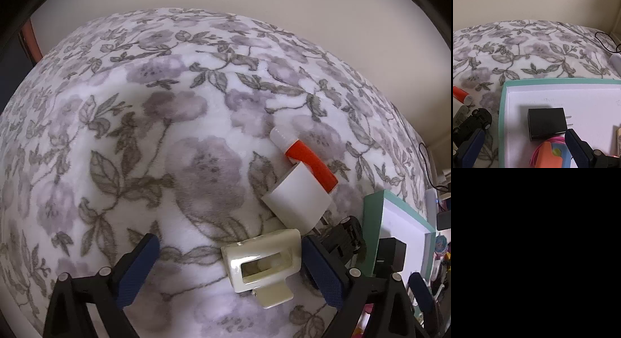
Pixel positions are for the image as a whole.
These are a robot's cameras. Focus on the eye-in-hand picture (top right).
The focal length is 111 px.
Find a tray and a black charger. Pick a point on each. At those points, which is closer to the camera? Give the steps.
Tray: at (593, 81), depth: about 17.7 cm
Black charger: at (546, 123), depth: about 13.9 cm
Compare the depths: 13.9 < 17.7
Answer: black charger
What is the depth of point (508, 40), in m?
0.273
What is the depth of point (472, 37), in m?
0.299
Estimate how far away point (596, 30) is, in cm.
33.2
